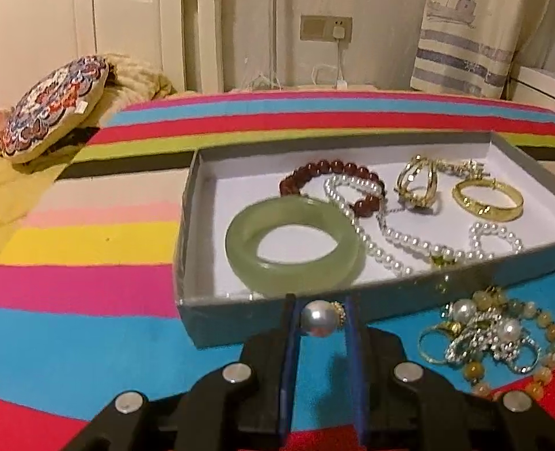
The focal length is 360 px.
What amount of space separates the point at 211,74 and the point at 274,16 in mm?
285

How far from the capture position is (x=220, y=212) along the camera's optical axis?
263 millimetres

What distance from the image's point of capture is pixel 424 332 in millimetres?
165

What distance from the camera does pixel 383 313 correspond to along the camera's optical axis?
172mm

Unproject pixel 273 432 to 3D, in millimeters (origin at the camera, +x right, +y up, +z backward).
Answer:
(-2, -46, -69)

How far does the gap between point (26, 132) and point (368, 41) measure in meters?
1.107

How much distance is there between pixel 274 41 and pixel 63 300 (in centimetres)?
111.0

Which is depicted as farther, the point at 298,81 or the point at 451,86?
the point at 298,81

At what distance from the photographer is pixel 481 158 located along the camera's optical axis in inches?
12.73

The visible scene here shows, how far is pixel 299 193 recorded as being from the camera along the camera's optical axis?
0.881ft

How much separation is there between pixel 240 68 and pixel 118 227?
3.398 ft

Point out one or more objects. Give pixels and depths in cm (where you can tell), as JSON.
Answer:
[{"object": "pearl earring", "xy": [318, 318], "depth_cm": 12.4}, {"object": "green jade bangle", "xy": [292, 251]}, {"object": "dark red bead bracelet", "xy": [313, 170]}, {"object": "round patterned cushion", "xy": [53, 107], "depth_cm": 71.3}, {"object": "pearl necklace", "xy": [392, 235]}, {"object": "gold bangle", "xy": [489, 199]}]

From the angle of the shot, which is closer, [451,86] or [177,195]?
[177,195]

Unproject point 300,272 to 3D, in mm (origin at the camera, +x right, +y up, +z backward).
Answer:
(12, -25, -186)

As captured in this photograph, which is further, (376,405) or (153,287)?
(153,287)

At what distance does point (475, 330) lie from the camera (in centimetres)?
15.0

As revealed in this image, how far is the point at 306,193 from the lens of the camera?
0.912ft

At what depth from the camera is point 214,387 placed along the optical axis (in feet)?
0.255
